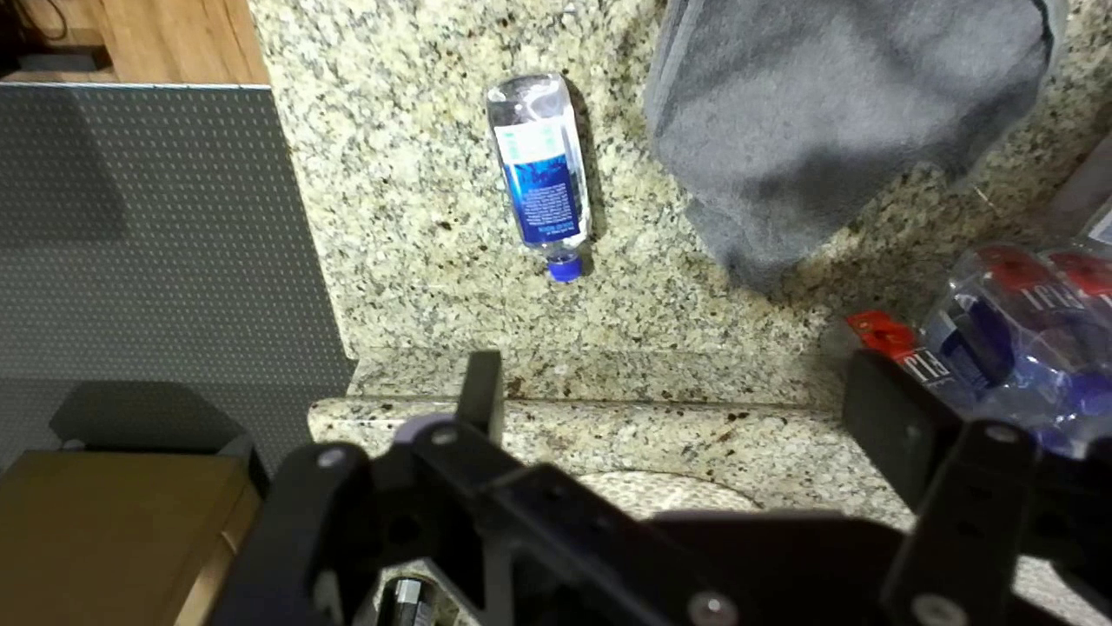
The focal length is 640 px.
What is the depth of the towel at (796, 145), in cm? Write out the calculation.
Physical span ~ 25.6 cm
Endpoints: (651, 145), (993, 145)
Span in the image = 993 - 651 = 342 px
Depth = focal length * physical span / span in the image = 640 * 25.6 / 342 = 47.9 cm
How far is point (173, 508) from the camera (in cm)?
189.0
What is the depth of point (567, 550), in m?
0.081
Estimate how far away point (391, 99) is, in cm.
52.6
